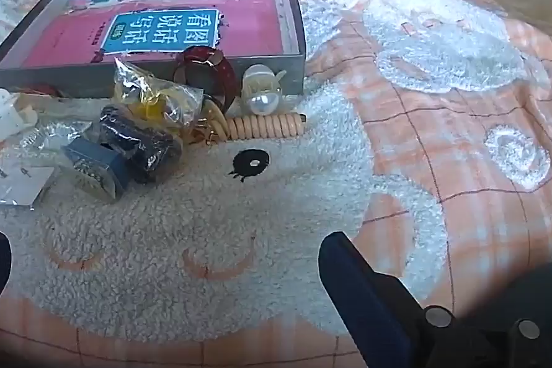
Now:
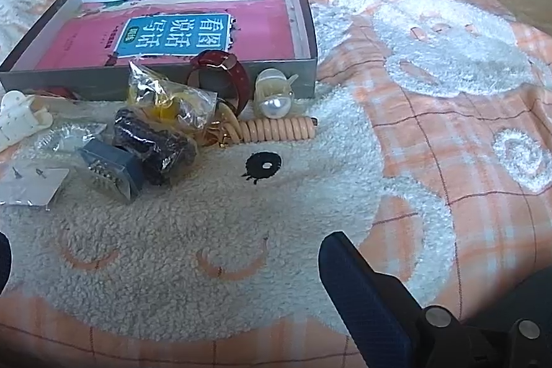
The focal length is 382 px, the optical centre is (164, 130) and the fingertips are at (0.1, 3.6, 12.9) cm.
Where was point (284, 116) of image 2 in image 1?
[272, 113]
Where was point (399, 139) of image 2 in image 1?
[390, 136]
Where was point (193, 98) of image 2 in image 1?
[179, 95]
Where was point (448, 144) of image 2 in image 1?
[439, 141]
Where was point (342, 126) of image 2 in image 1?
[331, 123]
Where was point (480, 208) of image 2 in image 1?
[473, 205]
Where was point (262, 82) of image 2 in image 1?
[249, 78]
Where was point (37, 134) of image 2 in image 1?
[22, 133]
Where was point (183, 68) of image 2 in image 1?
[170, 64]
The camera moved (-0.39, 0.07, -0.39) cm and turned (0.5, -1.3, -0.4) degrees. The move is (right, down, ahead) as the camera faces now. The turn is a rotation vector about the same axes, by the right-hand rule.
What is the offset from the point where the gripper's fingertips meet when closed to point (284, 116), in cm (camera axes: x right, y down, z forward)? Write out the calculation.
In image 1: (272, 113)
Lens distortion: small
With the camera's turn undone = (272, 113) rotated by (-0.5, 1.3, 0.4) degrees = (281, 117)
Disparity in x = 281 − 284 = -3 px, too small to triangulate
Depth ≈ 29.7 cm
Right of the camera ≈ 9.6 cm
Down from the camera ≈ -1.1 cm
Offset = (right, down, depth) − fingertips = (9.6, -1.1, 29.7) − (0.1, 3.6, 12.9) = (9.5, -4.7, 16.8) cm
Between the fingers? no
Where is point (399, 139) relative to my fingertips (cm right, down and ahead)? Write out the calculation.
In image 1: (390, 136)
Lens distortion: too large to triangulate
Depth ≈ 24.4 cm
Right of the camera ≈ 17.4 cm
Down from the camera ≈ 0.7 cm
Offset = (right, down, depth) − fingertips = (17.4, 0.7, 24.4) − (0.1, 3.6, 12.9) = (17.3, -2.9, 11.5) cm
Between the fingers? no
